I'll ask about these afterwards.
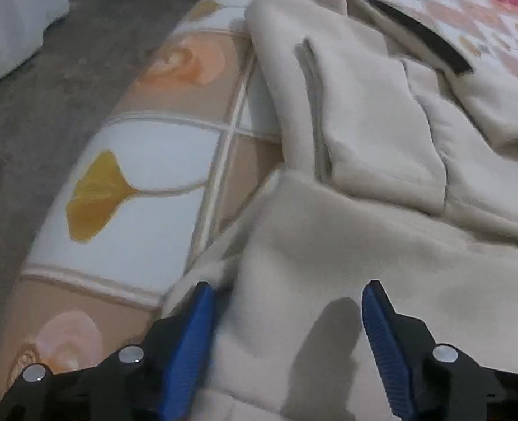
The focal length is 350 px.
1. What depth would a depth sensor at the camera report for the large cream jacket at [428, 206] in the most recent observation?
15.7 cm
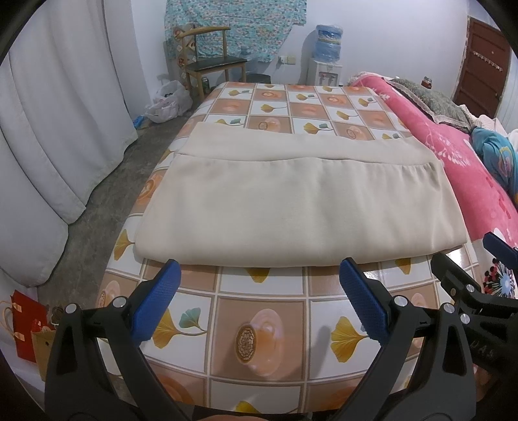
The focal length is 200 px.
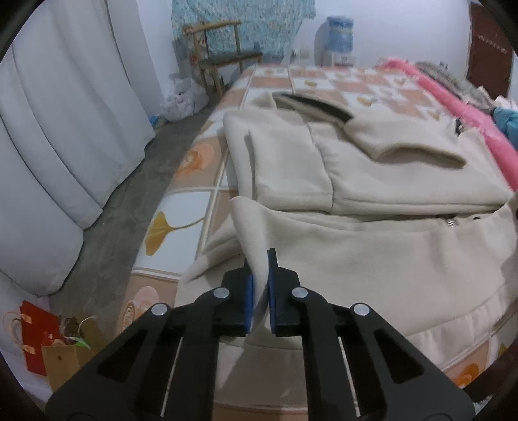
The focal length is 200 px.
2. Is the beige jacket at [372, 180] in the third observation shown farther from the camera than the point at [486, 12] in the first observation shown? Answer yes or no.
no
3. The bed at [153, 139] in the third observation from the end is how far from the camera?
17.1 cm
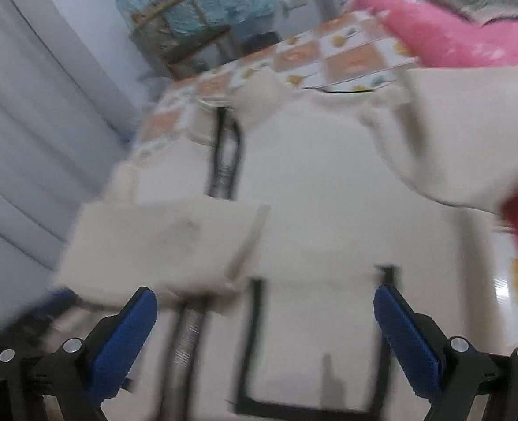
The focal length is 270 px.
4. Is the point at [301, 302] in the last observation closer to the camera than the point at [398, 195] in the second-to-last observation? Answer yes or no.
no
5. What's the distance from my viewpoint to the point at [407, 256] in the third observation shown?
13.0 cm
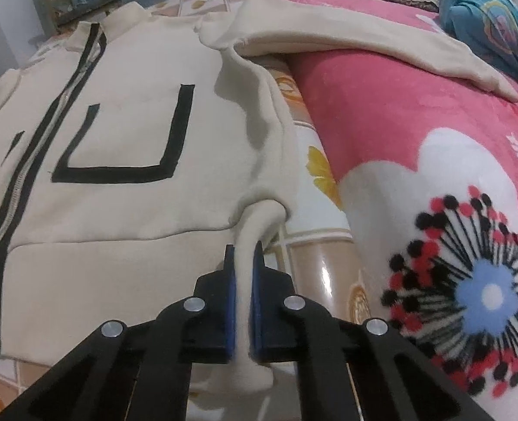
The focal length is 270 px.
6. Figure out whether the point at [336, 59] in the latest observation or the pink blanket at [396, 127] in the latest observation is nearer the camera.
the pink blanket at [396, 127] in the latest observation
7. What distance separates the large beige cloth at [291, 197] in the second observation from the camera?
22.4 cm
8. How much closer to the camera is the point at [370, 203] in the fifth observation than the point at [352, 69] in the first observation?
3.3 cm
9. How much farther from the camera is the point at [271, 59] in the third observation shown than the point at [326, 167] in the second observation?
125.8 cm
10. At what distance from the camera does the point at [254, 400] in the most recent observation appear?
10.6 cm
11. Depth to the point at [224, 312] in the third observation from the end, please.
7.1 cm
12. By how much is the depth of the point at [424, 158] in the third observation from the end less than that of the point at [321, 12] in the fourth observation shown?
136.5 cm
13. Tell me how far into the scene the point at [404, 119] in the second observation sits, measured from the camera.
43.4 cm
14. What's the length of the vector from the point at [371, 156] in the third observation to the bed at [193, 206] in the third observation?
19.7 cm
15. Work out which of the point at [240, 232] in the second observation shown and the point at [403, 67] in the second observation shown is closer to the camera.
the point at [240, 232] in the second observation shown
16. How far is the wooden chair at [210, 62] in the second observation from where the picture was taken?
117.6 cm
